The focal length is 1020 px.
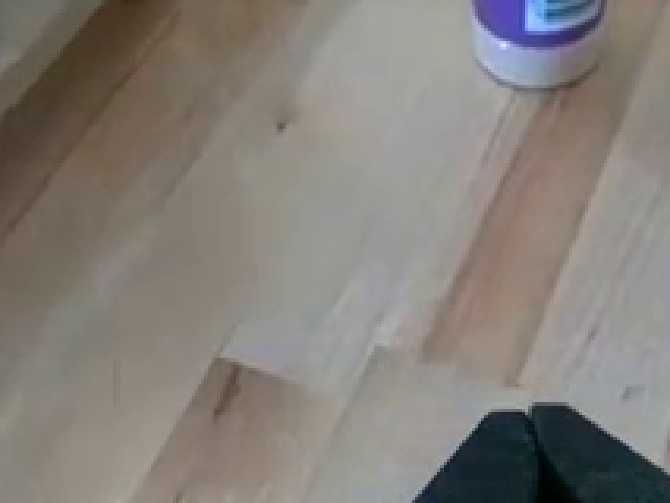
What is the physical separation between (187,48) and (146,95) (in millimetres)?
27

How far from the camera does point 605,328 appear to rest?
30.1cm

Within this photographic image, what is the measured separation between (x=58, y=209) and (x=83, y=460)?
97mm

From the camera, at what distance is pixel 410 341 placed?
307mm

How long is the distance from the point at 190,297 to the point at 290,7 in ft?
0.451

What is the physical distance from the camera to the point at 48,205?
35.6cm

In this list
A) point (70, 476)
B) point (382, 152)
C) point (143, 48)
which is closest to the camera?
point (70, 476)

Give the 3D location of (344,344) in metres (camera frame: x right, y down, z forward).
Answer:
(0.003, 0.028, 0.309)

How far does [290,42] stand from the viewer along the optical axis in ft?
1.284

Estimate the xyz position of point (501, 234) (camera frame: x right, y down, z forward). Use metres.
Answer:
(0.054, -0.005, 0.327)

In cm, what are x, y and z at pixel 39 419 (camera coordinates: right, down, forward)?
(-8.6, 5.0, 30.6)

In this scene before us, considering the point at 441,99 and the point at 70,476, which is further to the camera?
the point at 441,99

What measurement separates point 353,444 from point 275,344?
4.2 cm

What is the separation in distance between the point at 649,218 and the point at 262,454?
144 millimetres

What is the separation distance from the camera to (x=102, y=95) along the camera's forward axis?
1.264ft

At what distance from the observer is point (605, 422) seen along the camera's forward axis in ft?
0.928

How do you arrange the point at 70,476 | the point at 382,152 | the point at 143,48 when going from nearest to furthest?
the point at 70,476 → the point at 382,152 → the point at 143,48

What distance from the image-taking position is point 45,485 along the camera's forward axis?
11.52 inches

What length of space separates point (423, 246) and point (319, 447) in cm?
7.6

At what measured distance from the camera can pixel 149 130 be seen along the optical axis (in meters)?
0.371

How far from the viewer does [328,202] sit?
34.2cm

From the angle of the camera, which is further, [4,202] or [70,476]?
[4,202]
